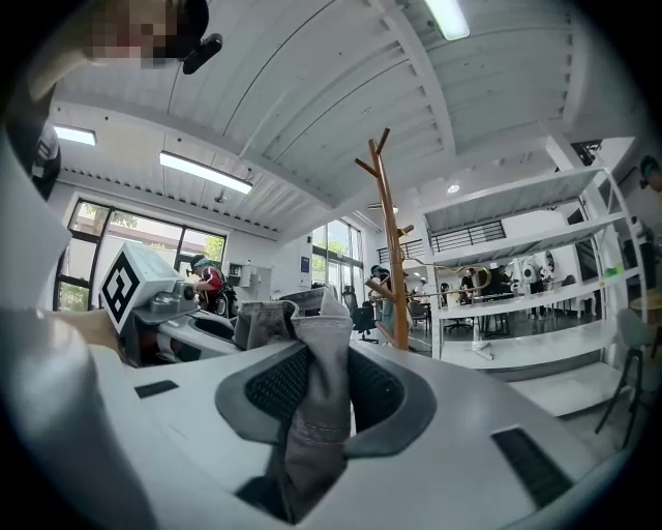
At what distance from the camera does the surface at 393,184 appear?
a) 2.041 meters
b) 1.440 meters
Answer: a)
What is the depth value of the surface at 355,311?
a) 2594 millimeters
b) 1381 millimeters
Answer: a)
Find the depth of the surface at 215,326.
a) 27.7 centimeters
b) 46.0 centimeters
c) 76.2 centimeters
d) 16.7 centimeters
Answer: d)
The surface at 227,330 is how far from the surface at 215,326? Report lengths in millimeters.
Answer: 17 millimeters.
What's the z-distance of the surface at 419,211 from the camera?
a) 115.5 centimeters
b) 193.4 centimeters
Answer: a)
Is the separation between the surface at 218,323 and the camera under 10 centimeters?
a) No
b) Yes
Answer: a)
